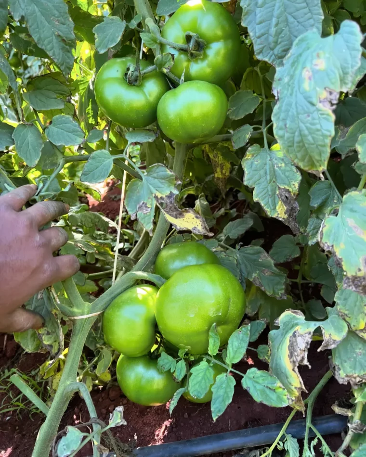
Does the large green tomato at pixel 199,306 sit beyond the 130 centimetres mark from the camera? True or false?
False.
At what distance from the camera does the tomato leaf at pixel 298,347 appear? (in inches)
18.4 inches.
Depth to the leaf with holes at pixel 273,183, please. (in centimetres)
51.4 centimetres.
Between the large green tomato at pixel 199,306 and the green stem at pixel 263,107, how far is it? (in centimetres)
21.2 centimetres.
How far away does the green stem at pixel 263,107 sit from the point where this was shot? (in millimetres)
564 millimetres.
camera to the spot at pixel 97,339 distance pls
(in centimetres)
66.7 centimetres.
